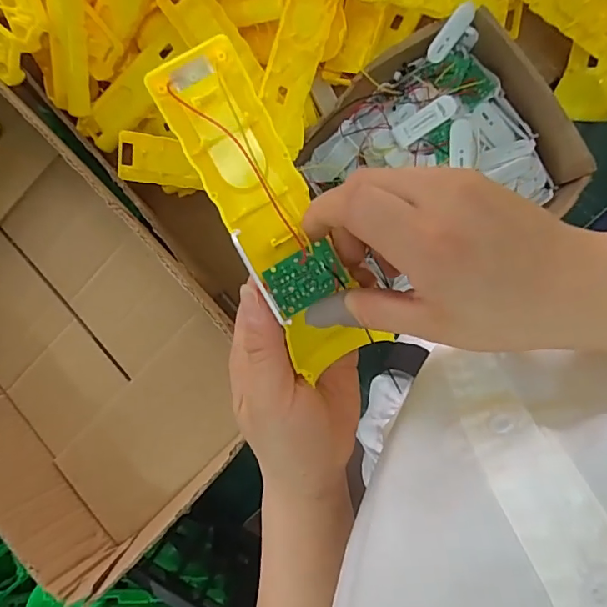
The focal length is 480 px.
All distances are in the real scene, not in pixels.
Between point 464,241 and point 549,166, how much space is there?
12.92 inches

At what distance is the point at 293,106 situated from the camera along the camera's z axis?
41.9 cm

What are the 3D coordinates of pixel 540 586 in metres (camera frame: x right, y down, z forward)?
(0.075, 0.089, 0.153)

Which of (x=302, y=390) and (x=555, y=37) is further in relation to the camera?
(x=555, y=37)

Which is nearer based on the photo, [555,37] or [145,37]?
[555,37]

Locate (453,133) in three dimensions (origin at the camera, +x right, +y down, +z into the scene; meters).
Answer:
(0.133, -0.151, 0.429)

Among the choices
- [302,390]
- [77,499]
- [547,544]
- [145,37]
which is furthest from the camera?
[145,37]

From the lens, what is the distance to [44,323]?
17.91 inches

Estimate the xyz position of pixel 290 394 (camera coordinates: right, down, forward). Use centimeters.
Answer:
(-0.6, 4.4, 23.1)

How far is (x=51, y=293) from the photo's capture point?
45.5 cm

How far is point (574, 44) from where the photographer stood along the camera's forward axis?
16.68 inches

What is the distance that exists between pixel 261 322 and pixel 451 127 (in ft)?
0.98

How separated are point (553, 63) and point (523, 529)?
441mm

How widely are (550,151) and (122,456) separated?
0.47m

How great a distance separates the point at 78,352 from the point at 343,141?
0.32m

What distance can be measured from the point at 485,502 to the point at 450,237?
9.9 centimetres

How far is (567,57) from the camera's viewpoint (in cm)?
43.6

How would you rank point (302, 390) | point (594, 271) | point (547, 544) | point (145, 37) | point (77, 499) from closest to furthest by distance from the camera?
point (547, 544)
point (594, 271)
point (302, 390)
point (77, 499)
point (145, 37)

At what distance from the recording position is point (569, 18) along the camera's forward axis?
0.41 m

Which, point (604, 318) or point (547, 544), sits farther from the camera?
point (604, 318)

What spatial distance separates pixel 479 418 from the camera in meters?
0.22

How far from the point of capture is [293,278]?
0.23 m

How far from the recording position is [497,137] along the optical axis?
1.453ft
